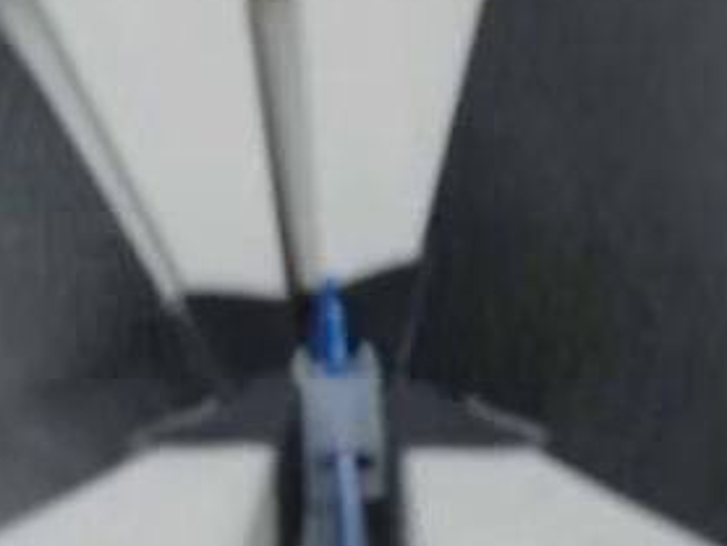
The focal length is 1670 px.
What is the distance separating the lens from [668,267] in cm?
31.9

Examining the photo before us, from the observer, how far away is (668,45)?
1.111 ft

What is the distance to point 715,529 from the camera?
30.0cm

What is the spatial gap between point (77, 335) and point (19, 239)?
0.023 meters

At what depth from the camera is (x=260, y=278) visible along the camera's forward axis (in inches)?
5.43

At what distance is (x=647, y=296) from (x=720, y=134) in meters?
0.038

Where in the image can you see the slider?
(338,408)

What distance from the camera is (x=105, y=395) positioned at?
0.995 feet

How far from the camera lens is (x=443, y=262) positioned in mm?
319

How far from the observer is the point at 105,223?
1.038 feet

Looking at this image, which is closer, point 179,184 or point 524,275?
point 179,184

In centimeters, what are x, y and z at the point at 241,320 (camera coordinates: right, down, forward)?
(-1.0, 0.4, 13.9)

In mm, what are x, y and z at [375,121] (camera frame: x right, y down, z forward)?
(1, -12, 135)

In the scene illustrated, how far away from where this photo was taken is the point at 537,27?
339mm
